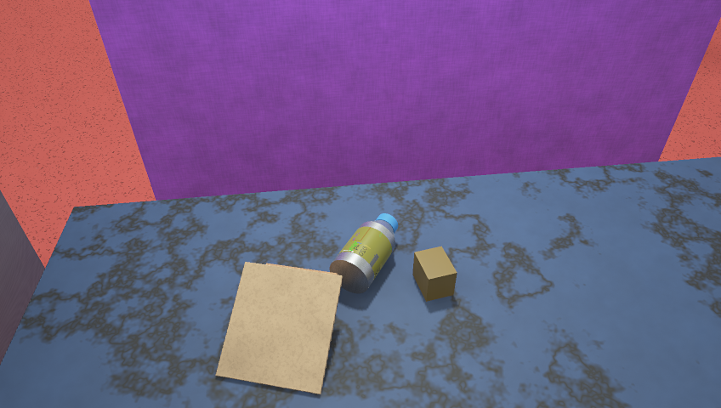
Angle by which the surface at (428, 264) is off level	0 deg
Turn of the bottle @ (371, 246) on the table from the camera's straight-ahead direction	28 deg
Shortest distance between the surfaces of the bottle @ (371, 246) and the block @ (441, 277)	1.2 in
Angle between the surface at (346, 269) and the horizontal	90 deg
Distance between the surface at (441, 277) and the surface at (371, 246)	3.6 in
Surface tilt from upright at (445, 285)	0 deg
